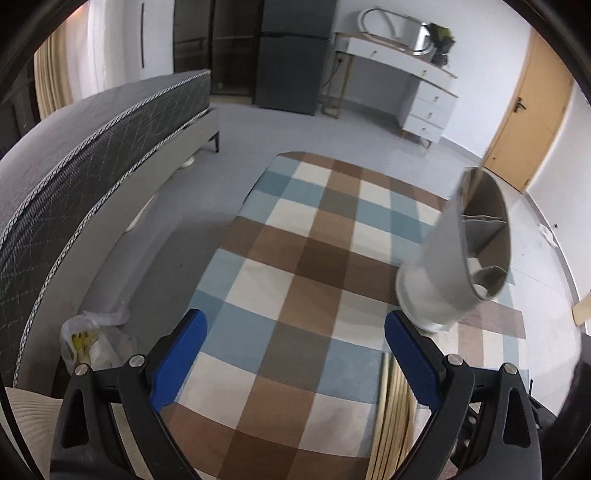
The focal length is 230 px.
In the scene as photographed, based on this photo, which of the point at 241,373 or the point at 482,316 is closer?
the point at 241,373

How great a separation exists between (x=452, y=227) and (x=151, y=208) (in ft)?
3.050

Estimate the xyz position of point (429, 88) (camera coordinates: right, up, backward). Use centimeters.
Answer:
(97.8, 118.3, -110.8)

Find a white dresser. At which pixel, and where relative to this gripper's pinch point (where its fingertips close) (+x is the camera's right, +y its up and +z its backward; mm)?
(424, 106), offset (976, 1121, -1111)

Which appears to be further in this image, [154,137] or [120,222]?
[154,137]

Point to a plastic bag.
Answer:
(92, 340)

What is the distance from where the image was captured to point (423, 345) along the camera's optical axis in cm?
7.7

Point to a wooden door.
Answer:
(531,122)

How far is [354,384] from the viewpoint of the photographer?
20.3 cm

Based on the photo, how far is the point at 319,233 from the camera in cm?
32.1

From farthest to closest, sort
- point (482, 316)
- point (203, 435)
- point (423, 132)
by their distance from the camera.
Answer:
point (423, 132)
point (482, 316)
point (203, 435)

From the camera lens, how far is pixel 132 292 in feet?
1.816

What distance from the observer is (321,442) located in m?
0.162

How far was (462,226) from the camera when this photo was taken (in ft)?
0.510

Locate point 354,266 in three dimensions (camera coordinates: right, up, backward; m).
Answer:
(0.079, -0.019, -0.294)

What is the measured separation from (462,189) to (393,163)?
127.3 cm

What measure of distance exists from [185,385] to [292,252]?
205 millimetres

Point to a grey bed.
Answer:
[92,155]

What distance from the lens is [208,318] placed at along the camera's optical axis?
22.7 centimetres

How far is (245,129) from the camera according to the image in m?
1.239

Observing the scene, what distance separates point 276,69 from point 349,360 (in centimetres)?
173.3

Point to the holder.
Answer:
(458,254)
